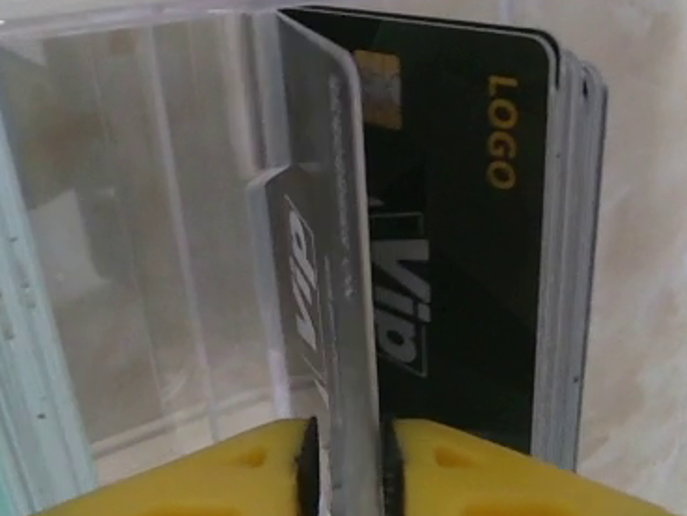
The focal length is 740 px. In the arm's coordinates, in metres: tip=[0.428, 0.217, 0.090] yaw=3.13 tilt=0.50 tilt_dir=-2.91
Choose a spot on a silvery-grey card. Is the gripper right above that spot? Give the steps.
Silvery-grey card: at (335, 264)
Going straight down, the gripper lands at: (179, 237)
Gap right in the image ≈ 0.009 m
Gap up in the image ≈ 0.016 m (measured in the arm's xy plane; from this camera angle, the point appears below the landing spot)
Image right, in the arm's axes = (cos(yaw), sin(yaw)) = (cos(3.13), sin(3.13)) = (-1.000, 0.012)
Image up, in the arm's axes = (-sin(yaw), cos(yaw)) = (-0.012, -1.000)
Move = gap right · image right + gap up · image up = 0.009 · (-1.000, 0.012) + 0.016 · (-0.012, -1.000) = (-0.009, -0.016) m
Target = tip + move = (0.428, 0.217) + (-0.009, -0.016) = (0.419, 0.201) m
Distance to move = √((-0.009)² + (-0.016)²) = 0.018 m
Lined up (within 0.02 m)? 0.018 < 0.02, so yes
